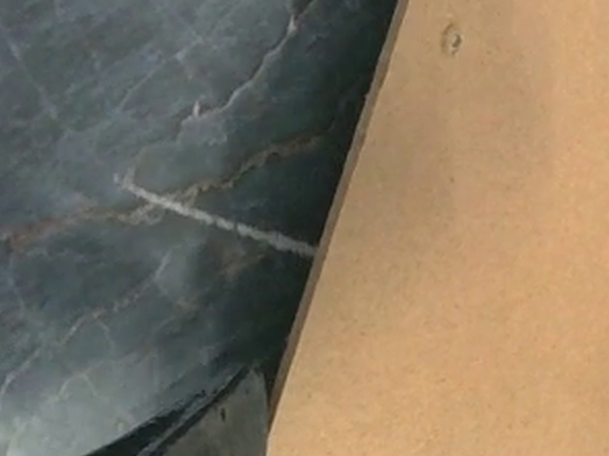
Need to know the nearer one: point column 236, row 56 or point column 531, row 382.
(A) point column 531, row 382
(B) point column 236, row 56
B
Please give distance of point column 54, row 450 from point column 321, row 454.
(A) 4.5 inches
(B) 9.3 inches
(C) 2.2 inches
C
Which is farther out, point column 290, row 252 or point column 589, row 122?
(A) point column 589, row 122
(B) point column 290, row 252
A
